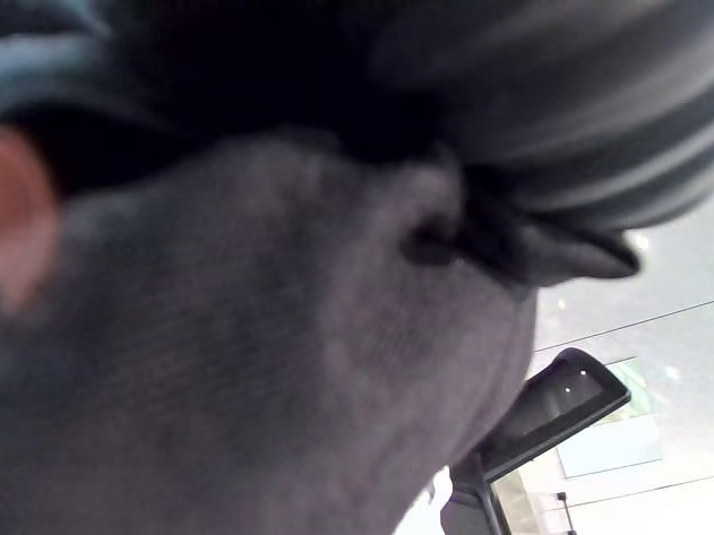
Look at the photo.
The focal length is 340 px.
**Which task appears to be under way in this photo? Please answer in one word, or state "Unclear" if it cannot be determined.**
Unclear

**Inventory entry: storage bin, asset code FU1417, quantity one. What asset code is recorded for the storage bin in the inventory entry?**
The recorded asset code is FU1417.

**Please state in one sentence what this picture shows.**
The picture shows a blurred close-up of dark grey and black fabric, with a pale surface and a black object visible at the lower right.

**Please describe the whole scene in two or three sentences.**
Dark, out-of-focus fabric with black folds along the top fills most of the view, and a reddish-orange shape appears at the left edge. To the right is a pale surface crossed by thin dark lines, with a black object that has a raised rim and a pale green and bluish patch beside it. A bright white shape is partly visible near the bottom.

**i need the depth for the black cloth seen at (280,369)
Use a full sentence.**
The scene depth at the black cloth seen at (280,369) is 51 millimetres.

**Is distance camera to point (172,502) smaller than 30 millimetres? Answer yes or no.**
no

